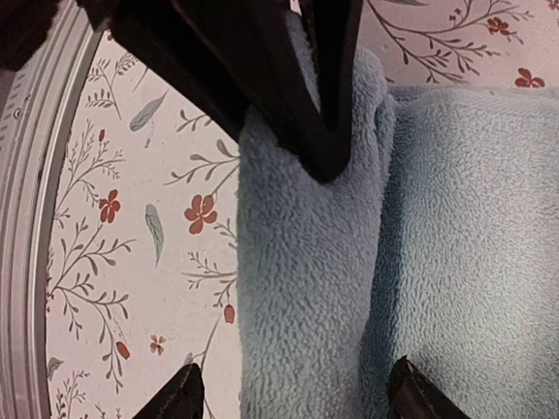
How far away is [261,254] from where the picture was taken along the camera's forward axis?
87 millimetres

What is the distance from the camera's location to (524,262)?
99 mm

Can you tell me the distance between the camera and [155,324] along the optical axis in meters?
0.150

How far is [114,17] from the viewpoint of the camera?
0.077 meters

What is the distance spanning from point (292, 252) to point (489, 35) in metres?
0.145

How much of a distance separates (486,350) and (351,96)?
10.3 cm

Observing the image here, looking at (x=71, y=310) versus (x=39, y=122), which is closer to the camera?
(x=71, y=310)

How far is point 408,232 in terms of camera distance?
0.116 meters

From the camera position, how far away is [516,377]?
9.2 centimetres

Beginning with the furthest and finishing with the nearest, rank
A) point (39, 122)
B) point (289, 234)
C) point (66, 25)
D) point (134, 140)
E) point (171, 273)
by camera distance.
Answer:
point (66, 25)
point (39, 122)
point (134, 140)
point (171, 273)
point (289, 234)

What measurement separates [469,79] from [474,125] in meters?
0.029

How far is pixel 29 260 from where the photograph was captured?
0.625ft

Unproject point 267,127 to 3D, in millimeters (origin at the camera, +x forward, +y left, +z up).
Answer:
(90, 3, 23)

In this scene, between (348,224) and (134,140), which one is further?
(134,140)

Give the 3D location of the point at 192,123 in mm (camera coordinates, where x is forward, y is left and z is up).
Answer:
(164, 45, 44)

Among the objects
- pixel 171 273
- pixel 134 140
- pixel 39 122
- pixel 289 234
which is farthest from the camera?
pixel 39 122

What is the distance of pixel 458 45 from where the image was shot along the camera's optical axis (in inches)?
5.09

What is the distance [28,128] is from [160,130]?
0.158 metres

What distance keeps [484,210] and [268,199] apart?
8.2 cm

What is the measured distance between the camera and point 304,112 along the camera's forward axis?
0.085m

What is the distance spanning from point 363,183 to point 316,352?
0.052 metres

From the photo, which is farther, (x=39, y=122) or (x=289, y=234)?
(x=39, y=122)

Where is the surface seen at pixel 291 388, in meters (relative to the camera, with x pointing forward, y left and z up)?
(0.079, -0.003, -0.047)
